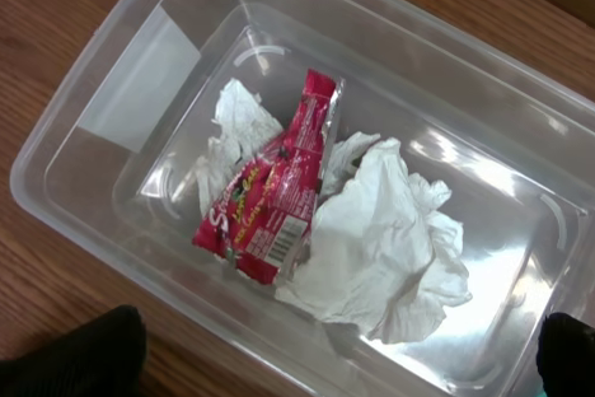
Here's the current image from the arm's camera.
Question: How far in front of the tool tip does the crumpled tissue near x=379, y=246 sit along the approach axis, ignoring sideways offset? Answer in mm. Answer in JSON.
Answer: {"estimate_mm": 150}

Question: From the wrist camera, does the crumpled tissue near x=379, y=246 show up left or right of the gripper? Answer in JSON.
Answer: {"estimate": "right"}

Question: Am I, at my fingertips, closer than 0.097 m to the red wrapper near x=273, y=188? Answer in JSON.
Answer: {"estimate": false}

